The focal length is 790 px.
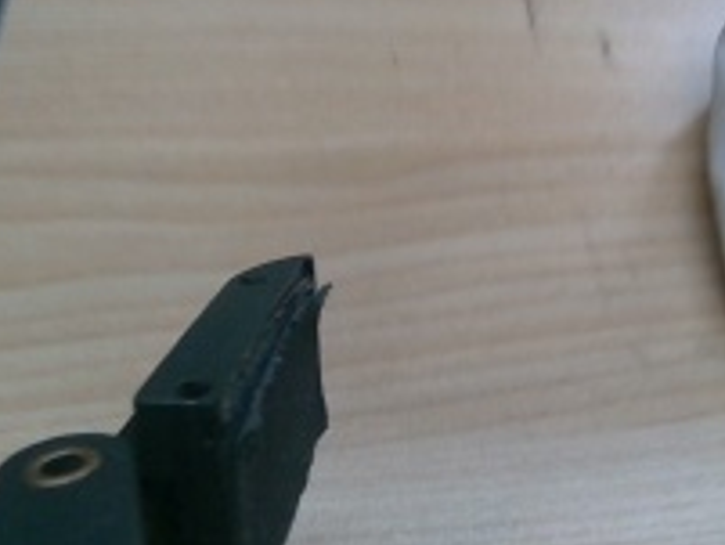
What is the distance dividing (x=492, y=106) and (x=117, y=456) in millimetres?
164

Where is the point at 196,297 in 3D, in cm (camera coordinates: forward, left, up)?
(17.6, 3.5, -0.5)

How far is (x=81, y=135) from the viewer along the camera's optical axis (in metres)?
0.202

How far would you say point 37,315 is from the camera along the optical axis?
6.81 inches

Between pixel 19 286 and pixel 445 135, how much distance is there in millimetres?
106

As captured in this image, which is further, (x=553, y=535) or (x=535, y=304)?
(x=535, y=304)

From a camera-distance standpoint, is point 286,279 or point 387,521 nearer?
point 286,279

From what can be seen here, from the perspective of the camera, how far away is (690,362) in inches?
6.54

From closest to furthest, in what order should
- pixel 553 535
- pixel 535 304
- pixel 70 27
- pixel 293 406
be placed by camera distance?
pixel 293 406, pixel 553 535, pixel 535 304, pixel 70 27

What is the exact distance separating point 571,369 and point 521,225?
0.131 ft

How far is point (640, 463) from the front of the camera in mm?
153

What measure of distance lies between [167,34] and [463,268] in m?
0.110

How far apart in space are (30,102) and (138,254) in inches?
2.28

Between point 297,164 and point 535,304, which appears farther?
point 297,164

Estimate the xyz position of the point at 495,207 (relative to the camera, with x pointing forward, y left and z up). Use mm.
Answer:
(191, -33, 16)

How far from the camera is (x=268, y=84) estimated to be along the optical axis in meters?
0.214

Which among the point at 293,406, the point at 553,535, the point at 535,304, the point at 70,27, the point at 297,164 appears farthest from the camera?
the point at 70,27

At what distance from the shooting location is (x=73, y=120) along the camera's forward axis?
205 millimetres

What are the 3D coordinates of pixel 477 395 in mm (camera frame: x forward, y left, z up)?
(162, -25, -26)

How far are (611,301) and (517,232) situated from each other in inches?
1.10

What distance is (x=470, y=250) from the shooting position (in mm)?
183

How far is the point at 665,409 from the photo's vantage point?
160 millimetres

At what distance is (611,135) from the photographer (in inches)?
8.08
